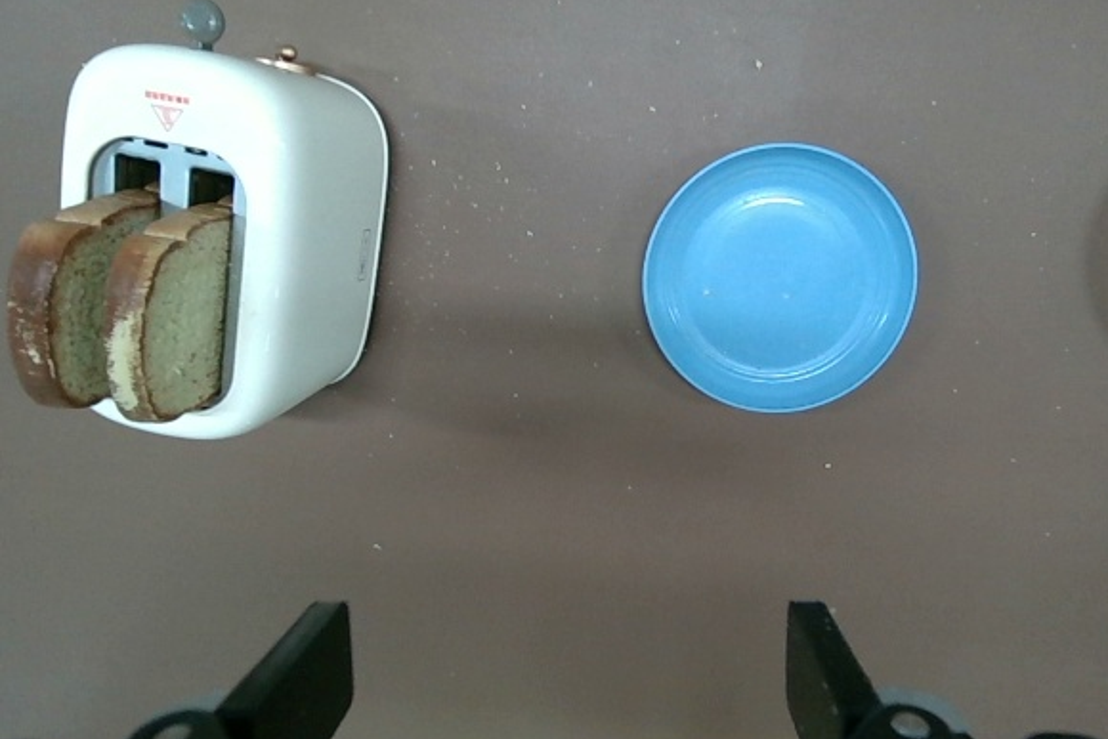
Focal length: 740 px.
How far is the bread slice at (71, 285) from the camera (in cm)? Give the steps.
True span: about 10.6 cm
Edge pixels: (39, 402), (96, 198)
Span in the image = sqrt((96 - 39)^2 + (402 - 198)^2) = 212 px
Depth = focal length * true span / span in the image = 740 * 10.6 / 212 = 37.0 cm
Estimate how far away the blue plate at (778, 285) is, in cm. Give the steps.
True span: about 19.7 cm
Edge pixels: (644, 277), (916, 277)
Span in the image = 916 - 644 = 272 px
Depth = focal length * true span / span in the image = 740 * 19.7 / 272 = 53.6 cm
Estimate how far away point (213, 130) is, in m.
0.39
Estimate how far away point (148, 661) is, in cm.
65.7
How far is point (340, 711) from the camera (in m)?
0.15
